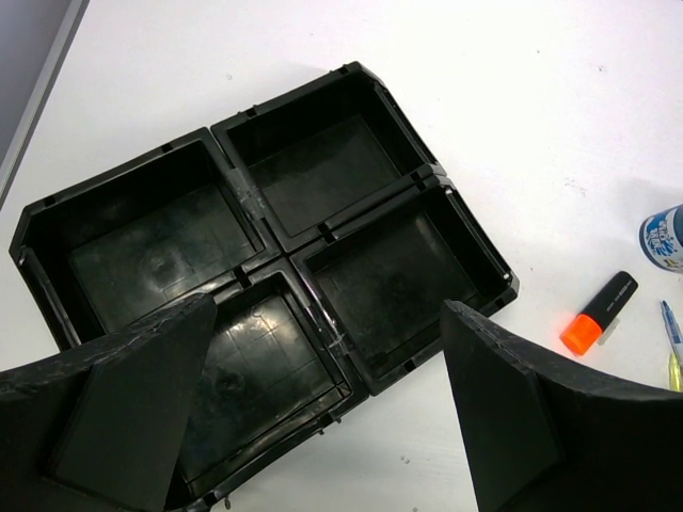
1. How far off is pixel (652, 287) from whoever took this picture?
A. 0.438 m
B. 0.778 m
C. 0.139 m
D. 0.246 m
A
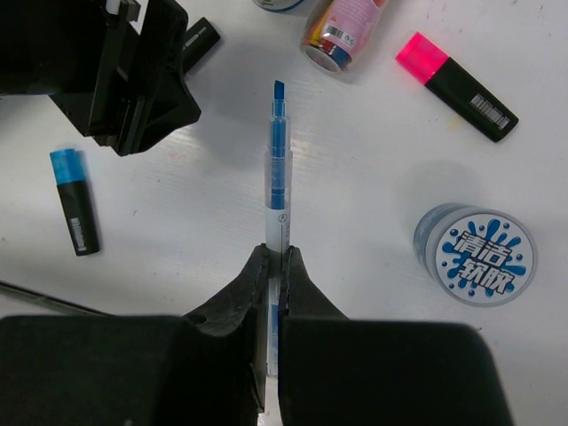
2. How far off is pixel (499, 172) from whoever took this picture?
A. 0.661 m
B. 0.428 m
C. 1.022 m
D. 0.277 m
D
